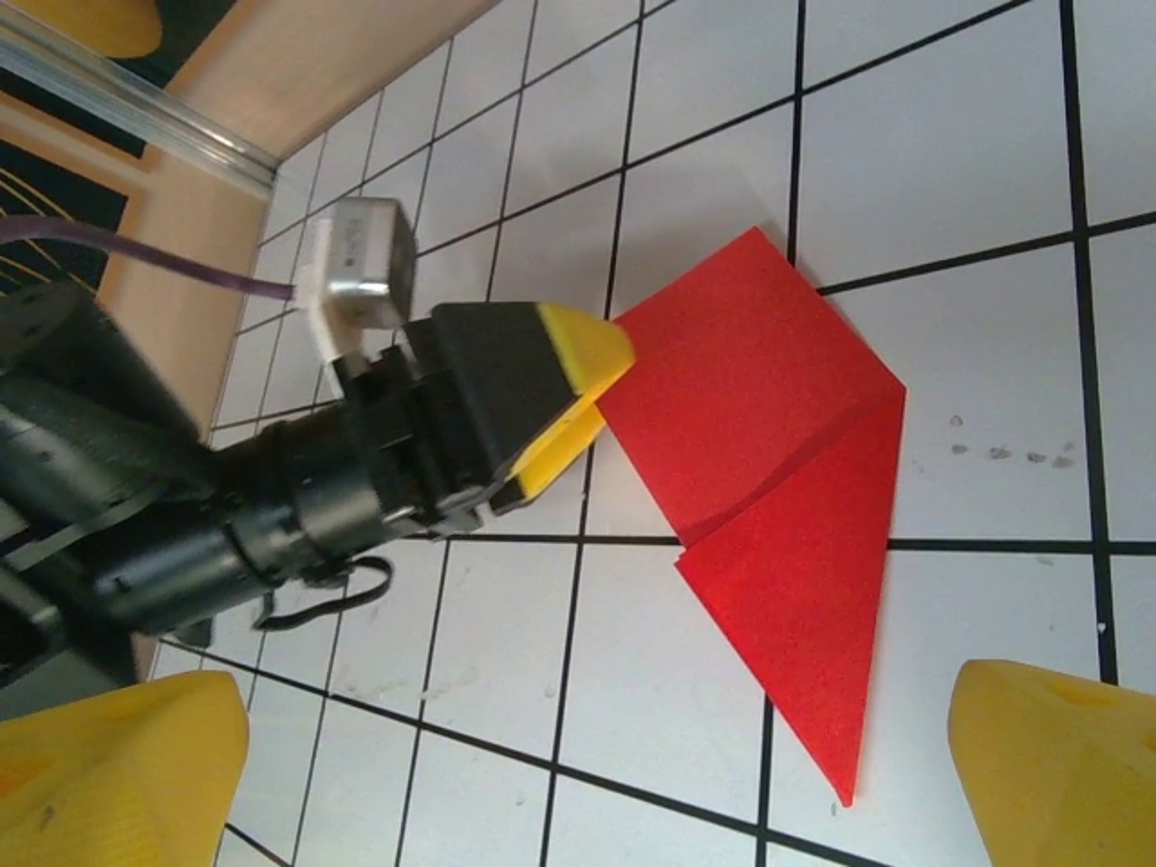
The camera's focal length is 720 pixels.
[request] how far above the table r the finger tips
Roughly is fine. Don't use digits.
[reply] Seventeen centimetres.
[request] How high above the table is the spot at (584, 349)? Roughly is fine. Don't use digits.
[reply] Nine centimetres.
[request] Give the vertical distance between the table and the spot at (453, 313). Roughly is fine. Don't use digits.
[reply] Twelve centimetres.
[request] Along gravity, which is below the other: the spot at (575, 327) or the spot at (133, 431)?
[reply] The spot at (575, 327).
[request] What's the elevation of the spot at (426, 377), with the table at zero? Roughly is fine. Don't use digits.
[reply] Twelve centimetres.
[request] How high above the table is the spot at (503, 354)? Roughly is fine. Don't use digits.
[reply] Eleven centimetres.
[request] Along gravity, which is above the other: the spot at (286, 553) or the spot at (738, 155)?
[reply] The spot at (286, 553).
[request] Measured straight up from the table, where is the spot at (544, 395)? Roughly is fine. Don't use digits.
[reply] Ten centimetres.
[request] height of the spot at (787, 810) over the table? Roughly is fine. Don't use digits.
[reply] Zero centimetres.
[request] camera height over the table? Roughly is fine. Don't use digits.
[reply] Twenty-five centimetres.
